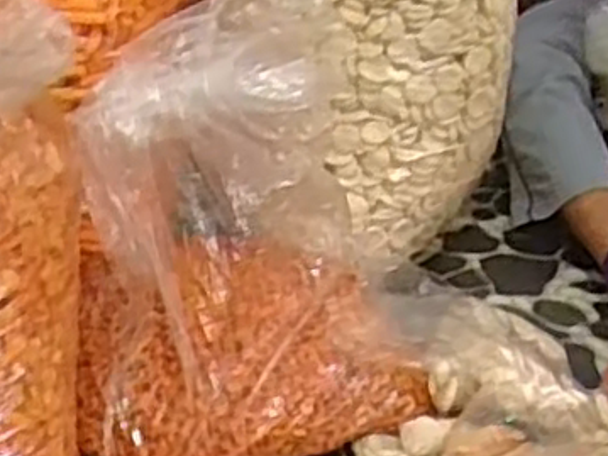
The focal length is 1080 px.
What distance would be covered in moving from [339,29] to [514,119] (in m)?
0.392

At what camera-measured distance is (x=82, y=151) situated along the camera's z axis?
100.9 cm

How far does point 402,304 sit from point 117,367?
301mm

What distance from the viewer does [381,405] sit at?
1.064 m

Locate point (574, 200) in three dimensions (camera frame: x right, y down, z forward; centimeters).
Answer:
(32.9, -3.3, 134.0)

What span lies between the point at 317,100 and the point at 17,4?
0.981ft

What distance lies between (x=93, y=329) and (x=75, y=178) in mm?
196

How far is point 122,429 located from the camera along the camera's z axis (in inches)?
39.76

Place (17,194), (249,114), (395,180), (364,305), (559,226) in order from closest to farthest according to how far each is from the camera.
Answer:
(17,194) < (249,114) < (364,305) < (395,180) < (559,226)

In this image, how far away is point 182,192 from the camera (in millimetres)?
969

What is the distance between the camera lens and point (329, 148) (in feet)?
3.941

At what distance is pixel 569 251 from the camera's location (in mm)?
1365

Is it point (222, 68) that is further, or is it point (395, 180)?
point (395, 180)

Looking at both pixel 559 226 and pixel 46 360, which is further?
pixel 559 226

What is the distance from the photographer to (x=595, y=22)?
1.423 metres

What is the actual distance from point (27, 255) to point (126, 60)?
0.681 ft

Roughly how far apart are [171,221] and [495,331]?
0.358m

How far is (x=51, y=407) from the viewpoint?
3.075ft

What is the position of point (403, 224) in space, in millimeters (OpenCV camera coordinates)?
(114, -4, 1249)

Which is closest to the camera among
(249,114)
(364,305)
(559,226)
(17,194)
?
(17,194)

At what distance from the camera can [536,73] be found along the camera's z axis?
4.720ft

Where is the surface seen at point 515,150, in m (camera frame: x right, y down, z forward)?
(0.278, -0.102, 1.446)
